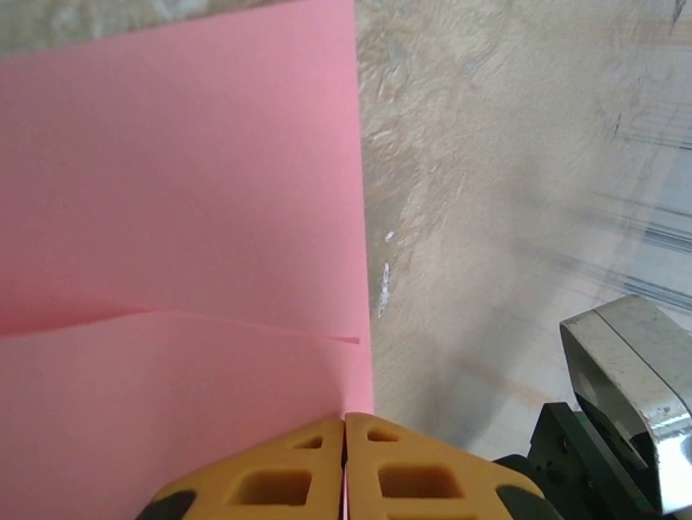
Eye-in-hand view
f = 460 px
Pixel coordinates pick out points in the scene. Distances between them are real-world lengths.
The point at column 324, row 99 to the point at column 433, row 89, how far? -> About 2.9 cm.
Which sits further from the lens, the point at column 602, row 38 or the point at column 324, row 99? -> The point at column 602, row 38.
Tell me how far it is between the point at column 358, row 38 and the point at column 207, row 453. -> Just about 6.4 cm.
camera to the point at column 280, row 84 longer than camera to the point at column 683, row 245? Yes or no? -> No
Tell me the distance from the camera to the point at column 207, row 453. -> I'd say 6.8 cm.
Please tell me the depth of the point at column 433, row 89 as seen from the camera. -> 8.4 cm from the camera.
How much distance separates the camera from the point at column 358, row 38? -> Its depth is about 6.4 cm.
